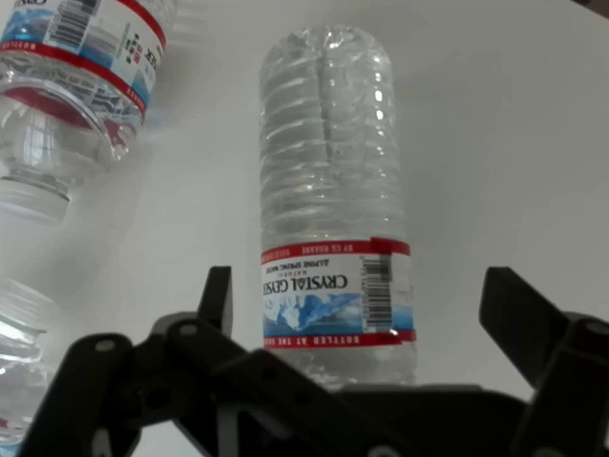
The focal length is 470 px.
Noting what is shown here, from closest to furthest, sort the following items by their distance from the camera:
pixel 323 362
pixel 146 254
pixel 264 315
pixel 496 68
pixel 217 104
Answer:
pixel 323 362 < pixel 264 315 < pixel 146 254 < pixel 217 104 < pixel 496 68

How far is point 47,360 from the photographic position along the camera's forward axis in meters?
0.209

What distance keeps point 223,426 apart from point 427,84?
236mm

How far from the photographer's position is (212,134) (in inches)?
9.77

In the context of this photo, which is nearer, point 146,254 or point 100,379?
point 100,379

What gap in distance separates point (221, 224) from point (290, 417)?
0.543 ft

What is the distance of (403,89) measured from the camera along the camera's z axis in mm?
273

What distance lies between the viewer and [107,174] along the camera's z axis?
23.4 cm

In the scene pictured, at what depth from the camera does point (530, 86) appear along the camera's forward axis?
0.287 metres

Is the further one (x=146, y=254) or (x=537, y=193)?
(x=537, y=193)

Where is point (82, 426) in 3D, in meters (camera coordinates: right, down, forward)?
(-0.040, 0.036, 0.081)

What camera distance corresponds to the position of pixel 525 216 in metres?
0.264

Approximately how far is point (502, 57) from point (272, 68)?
156 millimetres

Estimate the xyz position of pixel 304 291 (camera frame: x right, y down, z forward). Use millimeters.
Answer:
(0, 24, 182)

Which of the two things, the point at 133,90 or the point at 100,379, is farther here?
the point at 133,90

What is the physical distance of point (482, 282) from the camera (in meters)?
0.252

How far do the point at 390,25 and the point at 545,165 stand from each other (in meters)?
0.121

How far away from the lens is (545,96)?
11.31 inches

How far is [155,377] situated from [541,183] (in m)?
0.241

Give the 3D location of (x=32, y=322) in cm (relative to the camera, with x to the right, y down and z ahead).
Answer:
(-10.4, 3.6, 17.1)

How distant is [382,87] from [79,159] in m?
0.137

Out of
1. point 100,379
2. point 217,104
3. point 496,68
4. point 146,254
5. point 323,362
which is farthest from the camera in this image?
point 496,68

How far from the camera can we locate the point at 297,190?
19.4cm
